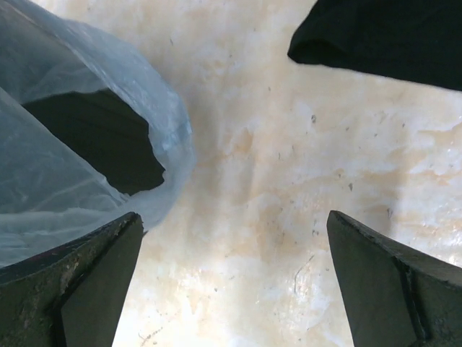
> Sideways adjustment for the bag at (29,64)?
105 mm left.
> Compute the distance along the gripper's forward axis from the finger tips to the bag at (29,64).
65 mm.
